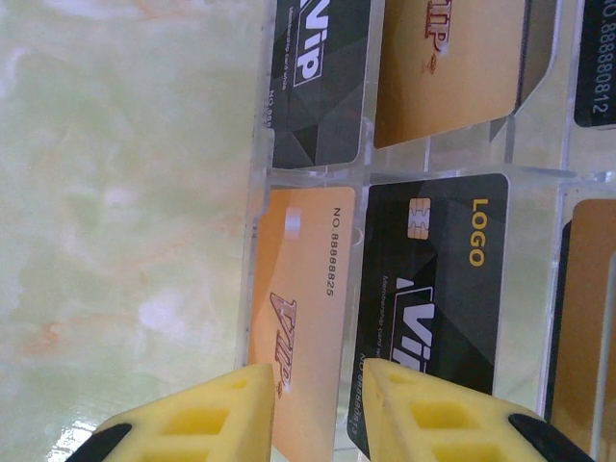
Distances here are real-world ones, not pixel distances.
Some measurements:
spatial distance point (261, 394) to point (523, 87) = 3.3 inches
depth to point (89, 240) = 5.4 inches
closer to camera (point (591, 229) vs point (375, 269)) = point (591, 229)
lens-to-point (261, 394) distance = 3.0 inches
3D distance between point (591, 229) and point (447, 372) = 1.8 inches
